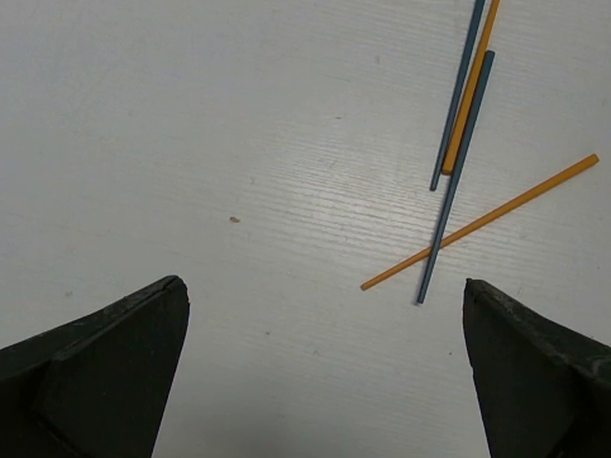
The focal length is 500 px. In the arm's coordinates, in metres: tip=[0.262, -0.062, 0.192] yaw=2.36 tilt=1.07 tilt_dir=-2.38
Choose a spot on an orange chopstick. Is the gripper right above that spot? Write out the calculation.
Orange chopstick: pixel (587, 162)
Where the gripper would land: (318, 308)
Error right in the picture ≈ 0.186 m
Error up in the picture ≈ 0.101 m
Picture right, in the arm's axes = (cos(yaw), sin(yaw)) = (cos(2.36), sin(2.36)) = (-0.710, 0.704)
Picture up, in the arm's axes = (-sin(yaw), cos(yaw)) = (-0.704, -0.710)
Move = error right × picture right + error up × picture up = 0.186 × (-0.710, 0.704) + 0.101 × (-0.704, -0.710) = (-0.203, 0.059) m
Goal = tip + move = (0.262, -0.062) + (-0.203, 0.059) = (0.059, -0.003) m
Distance to move = √((-0.203)² + 0.059²) = 0.211 m
Lined up (within 0.02 m)? 0.211 ≥ 0.02, so no
